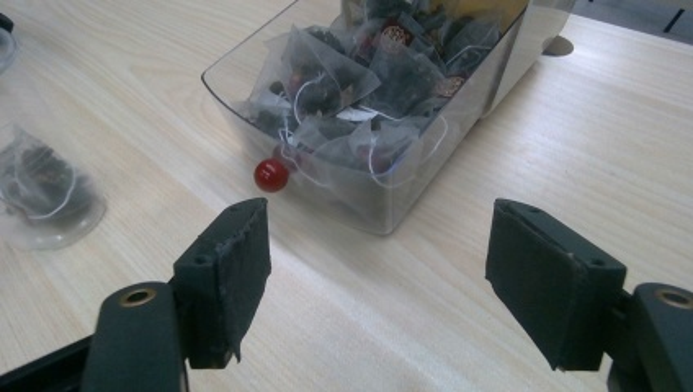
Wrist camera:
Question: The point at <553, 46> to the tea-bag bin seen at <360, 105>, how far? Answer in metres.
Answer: 0.239

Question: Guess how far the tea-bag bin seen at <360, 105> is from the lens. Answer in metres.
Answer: 0.207

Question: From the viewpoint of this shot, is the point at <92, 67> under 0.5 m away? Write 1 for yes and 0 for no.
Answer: 1

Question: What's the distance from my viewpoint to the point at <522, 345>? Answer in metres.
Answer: 0.159

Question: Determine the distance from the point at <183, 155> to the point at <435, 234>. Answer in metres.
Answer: 0.169

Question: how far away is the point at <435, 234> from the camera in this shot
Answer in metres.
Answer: 0.195

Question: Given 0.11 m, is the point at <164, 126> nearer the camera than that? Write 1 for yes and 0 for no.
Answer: 0

